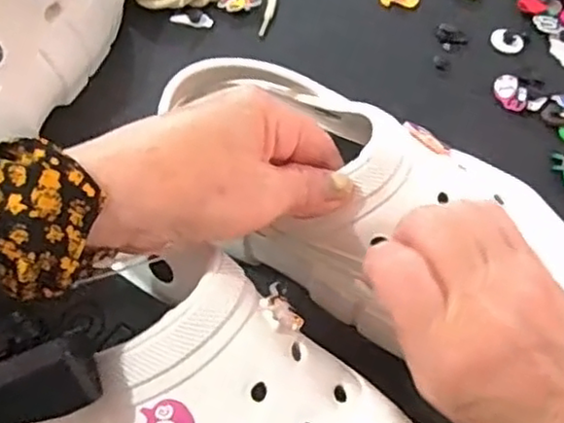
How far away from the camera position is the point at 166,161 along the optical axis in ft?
0.78

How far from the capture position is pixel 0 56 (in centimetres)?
40.7

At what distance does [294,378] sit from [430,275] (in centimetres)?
7.2

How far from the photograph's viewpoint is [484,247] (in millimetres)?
262

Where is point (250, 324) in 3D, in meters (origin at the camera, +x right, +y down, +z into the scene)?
(-0.013, 0.046, 0.273)

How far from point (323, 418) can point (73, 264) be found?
0.383ft

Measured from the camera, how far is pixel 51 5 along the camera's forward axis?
44.9 centimetres

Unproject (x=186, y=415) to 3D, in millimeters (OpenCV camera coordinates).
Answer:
(-38, 81, 267)

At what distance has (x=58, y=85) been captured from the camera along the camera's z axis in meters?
0.46

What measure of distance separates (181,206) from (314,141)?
80 mm

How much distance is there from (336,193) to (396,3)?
323mm

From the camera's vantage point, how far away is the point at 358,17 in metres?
0.56

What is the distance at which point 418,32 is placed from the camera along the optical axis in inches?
21.70

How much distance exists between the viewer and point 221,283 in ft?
0.89

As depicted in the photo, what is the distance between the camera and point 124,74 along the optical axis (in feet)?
1.66

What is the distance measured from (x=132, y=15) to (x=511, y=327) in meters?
0.40

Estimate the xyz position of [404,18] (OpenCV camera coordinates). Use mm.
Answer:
(102, -160, 560)
